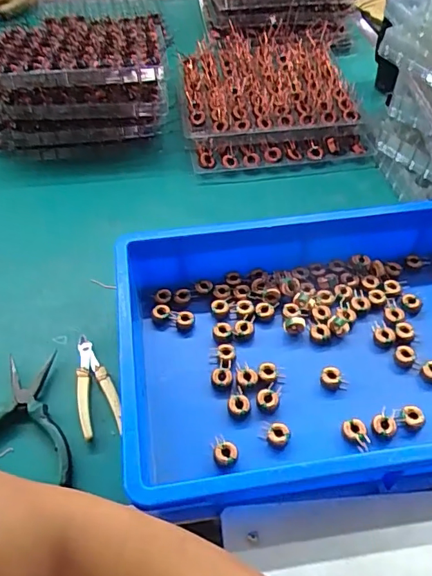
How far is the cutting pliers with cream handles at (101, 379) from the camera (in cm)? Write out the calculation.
Endpoints: (78, 344), (93, 437)
True size ≈ 9.9 cm
Size in pixels = √((93 - 78)² + (437 - 344)²) = 94 px
Focal length ≈ 500 px
Distance from the camera = focal length × true size / size in pixels = 500 × 9.9 / 94 = 52.7 cm
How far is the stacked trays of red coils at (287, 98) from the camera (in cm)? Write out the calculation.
Endpoints: (181, 105), (359, 105)
True size ≈ 31.3 cm
Size in pixels = 359 - 181 = 178 px
Distance from the camera = focal length × true size / size in pixels = 500 × 31.3 / 178 = 87.9 cm
